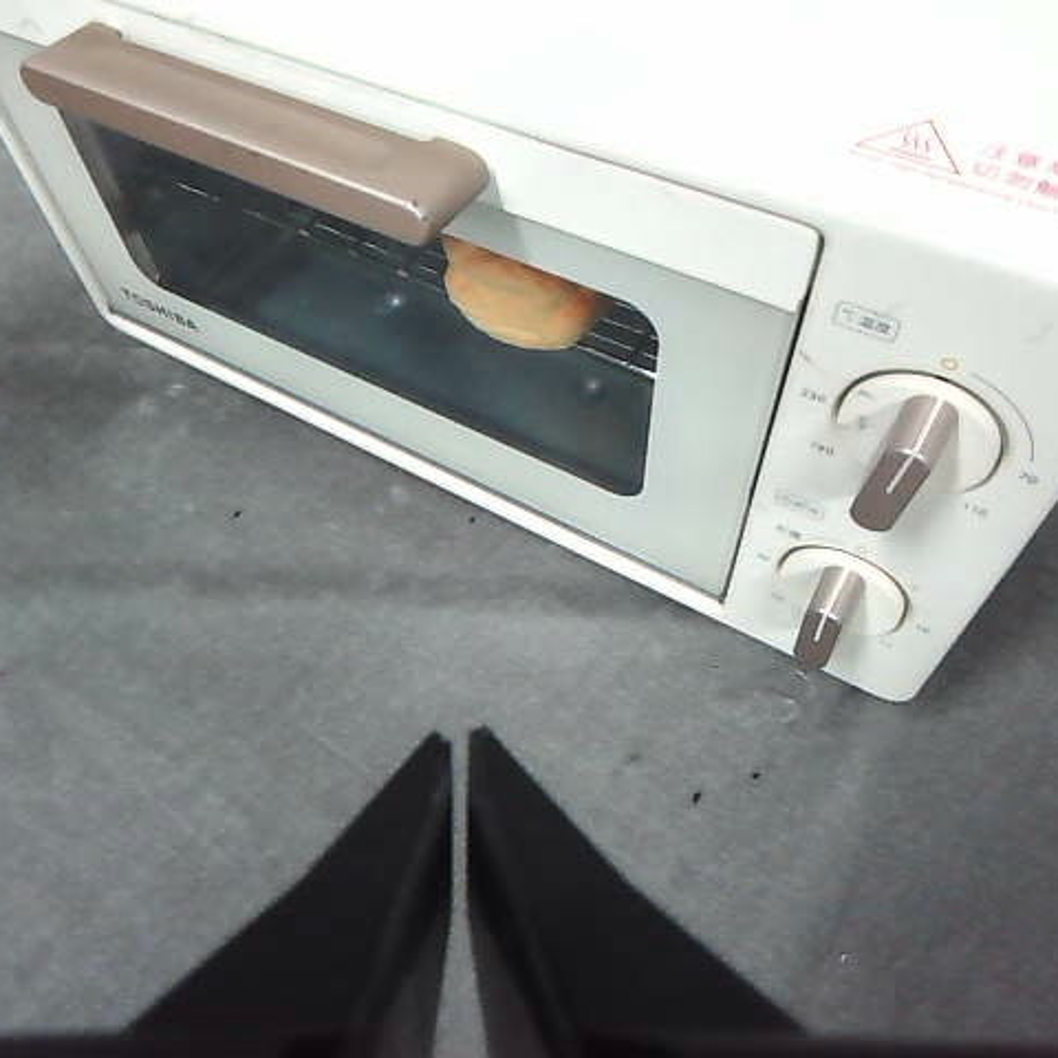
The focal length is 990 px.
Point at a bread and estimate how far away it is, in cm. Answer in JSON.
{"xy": [547, 314], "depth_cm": 28.1}
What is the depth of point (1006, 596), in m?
0.37
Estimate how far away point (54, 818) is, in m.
0.35
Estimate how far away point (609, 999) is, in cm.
6.9
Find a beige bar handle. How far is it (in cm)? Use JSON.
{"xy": [364, 175], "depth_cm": 23.3}
